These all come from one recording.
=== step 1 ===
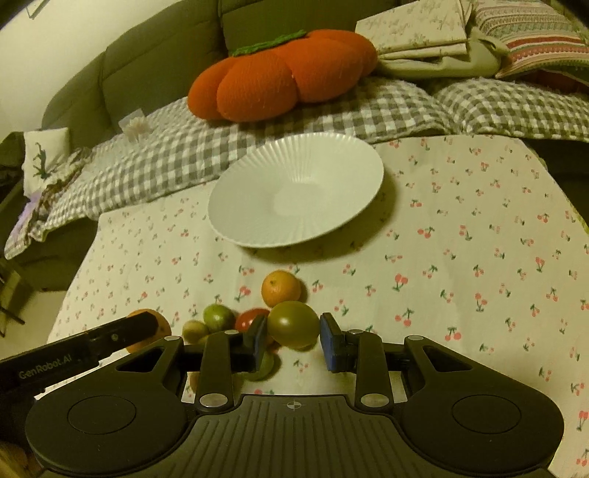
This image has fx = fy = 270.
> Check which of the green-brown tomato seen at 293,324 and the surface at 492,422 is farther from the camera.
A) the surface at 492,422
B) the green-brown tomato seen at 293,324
B) the green-brown tomato seen at 293,324
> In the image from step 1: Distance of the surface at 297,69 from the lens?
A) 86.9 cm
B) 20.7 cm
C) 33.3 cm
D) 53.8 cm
C) 33.3 cm
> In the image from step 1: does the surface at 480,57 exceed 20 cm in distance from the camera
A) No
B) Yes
B) Yes
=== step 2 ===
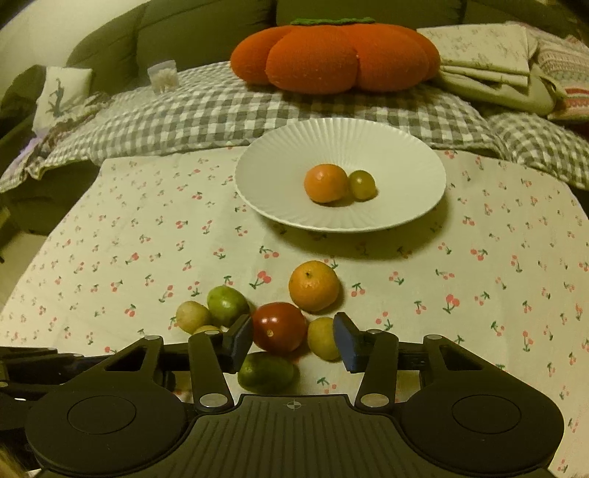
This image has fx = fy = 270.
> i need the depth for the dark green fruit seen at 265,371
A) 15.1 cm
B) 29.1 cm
A) 15.1 cm
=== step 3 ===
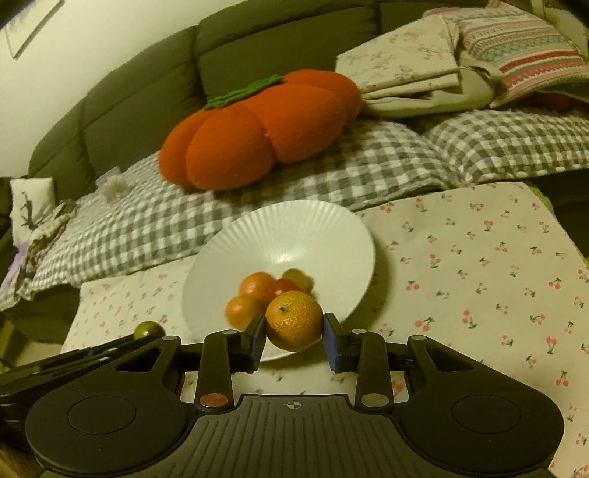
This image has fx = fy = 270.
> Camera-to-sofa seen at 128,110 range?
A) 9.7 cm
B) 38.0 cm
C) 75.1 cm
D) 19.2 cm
C) 75.1 cm
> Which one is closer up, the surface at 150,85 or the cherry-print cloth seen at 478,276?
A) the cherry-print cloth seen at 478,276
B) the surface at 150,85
A) the cherry-print cloth seen at 478,276
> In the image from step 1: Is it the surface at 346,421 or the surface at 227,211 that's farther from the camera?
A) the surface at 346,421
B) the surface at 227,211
B) the surface at 227,211
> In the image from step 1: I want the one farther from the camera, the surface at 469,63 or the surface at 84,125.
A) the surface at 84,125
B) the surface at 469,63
A) the surface at 84,125
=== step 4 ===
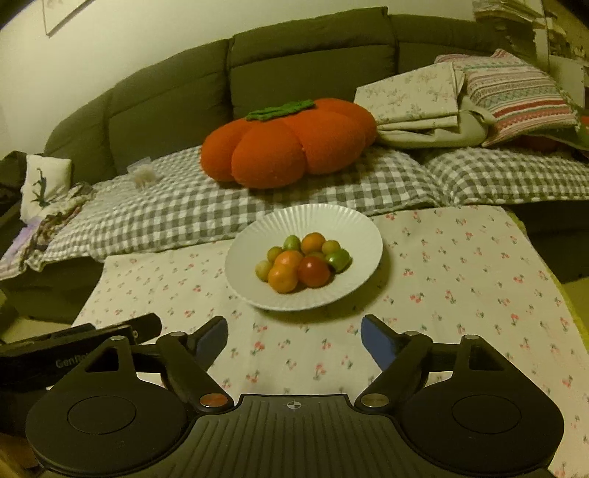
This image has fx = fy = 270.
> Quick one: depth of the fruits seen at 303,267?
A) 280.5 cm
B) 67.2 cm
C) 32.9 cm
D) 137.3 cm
C) 32.9 cm
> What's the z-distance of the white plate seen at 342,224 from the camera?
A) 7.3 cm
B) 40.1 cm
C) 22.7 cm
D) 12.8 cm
B) 40.1 cm
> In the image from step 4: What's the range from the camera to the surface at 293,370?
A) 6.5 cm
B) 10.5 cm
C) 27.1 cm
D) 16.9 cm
C) 27.1 cm
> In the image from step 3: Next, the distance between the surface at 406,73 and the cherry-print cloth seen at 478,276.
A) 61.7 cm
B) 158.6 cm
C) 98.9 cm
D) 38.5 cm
D) 38.5 cm
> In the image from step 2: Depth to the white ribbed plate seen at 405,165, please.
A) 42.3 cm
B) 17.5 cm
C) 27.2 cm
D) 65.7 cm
C) 27.2 cm
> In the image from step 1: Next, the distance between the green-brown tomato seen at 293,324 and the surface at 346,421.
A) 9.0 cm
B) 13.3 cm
A) 9.0 cm
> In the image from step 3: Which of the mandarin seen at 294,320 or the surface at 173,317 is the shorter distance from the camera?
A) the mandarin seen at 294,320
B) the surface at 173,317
A) the mandarin seen at 294,320
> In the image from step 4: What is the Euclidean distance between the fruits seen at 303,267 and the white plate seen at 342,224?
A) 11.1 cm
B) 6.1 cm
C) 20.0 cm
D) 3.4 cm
A) 11.1 cm
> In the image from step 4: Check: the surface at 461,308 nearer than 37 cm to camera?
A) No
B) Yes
B) Yes
